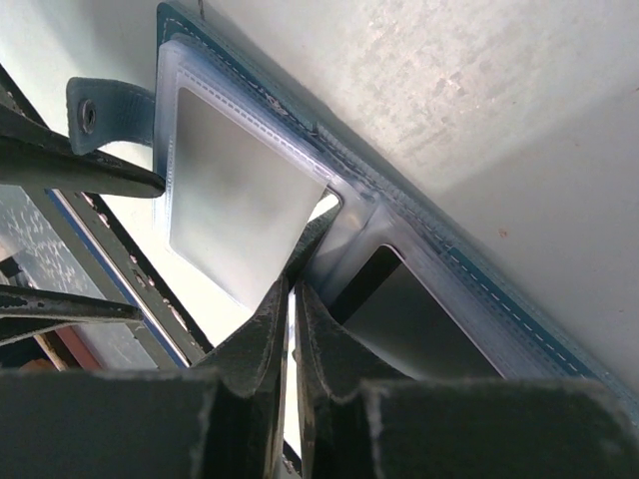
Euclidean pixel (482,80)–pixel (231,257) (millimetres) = 103
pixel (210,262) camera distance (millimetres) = 166
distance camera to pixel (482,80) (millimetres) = 79
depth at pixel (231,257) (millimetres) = 154
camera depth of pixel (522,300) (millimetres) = 97
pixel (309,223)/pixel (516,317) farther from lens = pixel (309,223)
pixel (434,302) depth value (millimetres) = 105
